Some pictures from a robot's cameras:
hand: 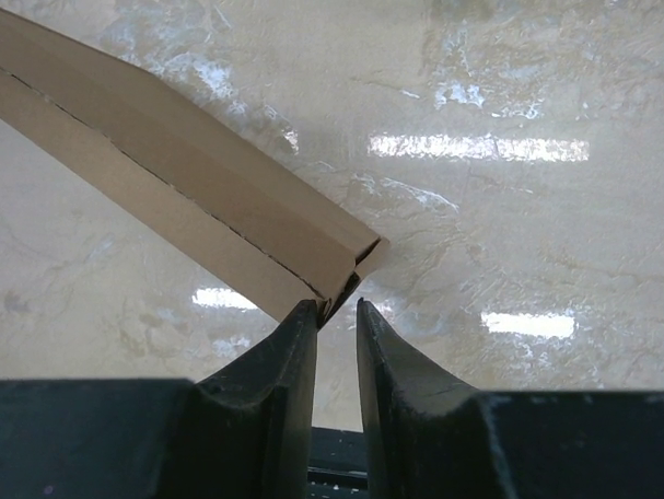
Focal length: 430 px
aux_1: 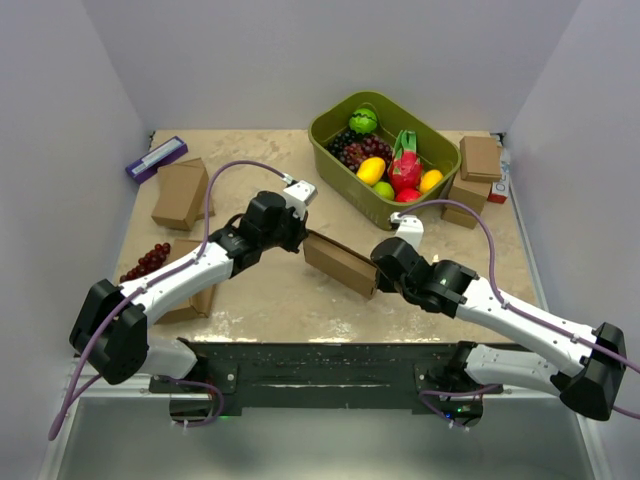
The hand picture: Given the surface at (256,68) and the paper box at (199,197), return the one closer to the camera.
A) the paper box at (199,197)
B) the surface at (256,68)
A
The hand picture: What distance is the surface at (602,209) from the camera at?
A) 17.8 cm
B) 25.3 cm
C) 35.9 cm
B
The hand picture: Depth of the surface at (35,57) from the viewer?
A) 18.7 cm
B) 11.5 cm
A
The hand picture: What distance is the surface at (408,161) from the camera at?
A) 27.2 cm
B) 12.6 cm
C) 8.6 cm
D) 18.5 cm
A
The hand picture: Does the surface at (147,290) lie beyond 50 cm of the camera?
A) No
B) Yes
A
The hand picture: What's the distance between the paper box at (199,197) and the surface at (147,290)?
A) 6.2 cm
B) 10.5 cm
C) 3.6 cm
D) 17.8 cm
D
